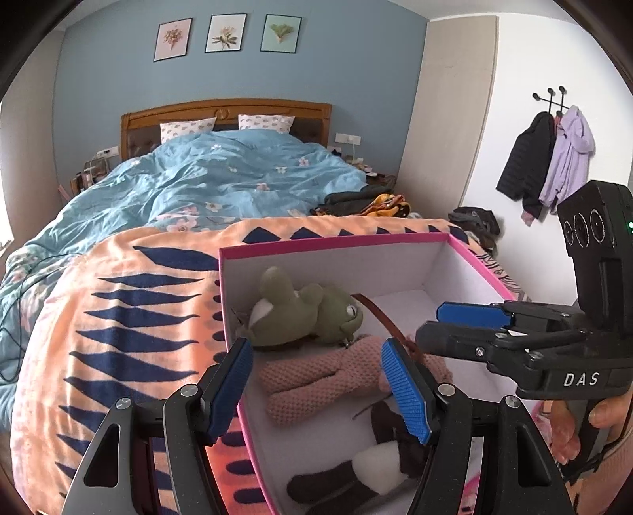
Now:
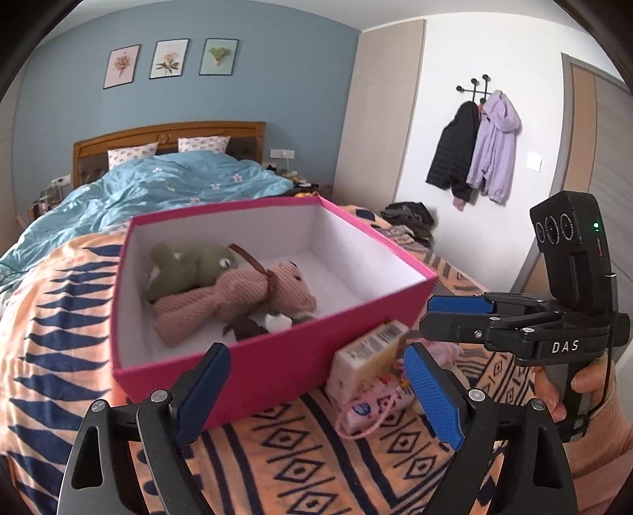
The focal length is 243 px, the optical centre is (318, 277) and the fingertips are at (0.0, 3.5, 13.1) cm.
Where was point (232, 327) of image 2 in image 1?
[366, 415]
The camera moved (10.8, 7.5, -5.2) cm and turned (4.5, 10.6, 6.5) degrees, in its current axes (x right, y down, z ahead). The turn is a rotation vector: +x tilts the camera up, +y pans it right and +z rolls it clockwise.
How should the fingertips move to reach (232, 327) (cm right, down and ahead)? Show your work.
In image 1: (366, 415)
Lens distortion: too large to triangulate
Estimated depth ≈ 23.0 cm
Right of the camera ≈ -8.6 cm
Down from the camera ≈ 5.0 cm
From the fingertips = (right, down, depth) - fingertips = (-8.6, 5.0, 23.0) - (0.0, 3.5, 13.1) = (-8.6, 1.5, 9.9) cm
Between the fingers? no
